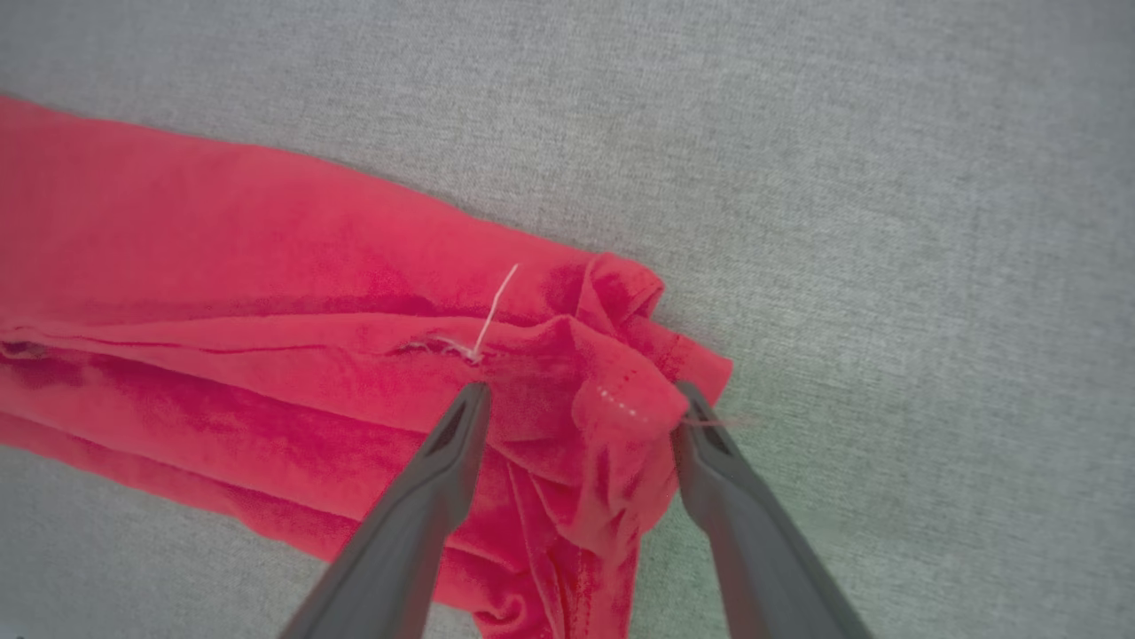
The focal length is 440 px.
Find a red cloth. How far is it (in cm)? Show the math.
Position in the image: (242, 287)
Endpoints: (267, 535), (382, 181)
Size in the image = sqrt((382 - 267)**2 + (535 - 181)**2) = 372 px
Physical size ~ 11.4 cm
Distance from the camera = focal length * physical size / size in the image = 440 * 11.4 / 372 = 13.5 cm
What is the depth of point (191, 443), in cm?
12.8
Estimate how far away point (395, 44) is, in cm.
15.6
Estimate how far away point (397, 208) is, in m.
0.129
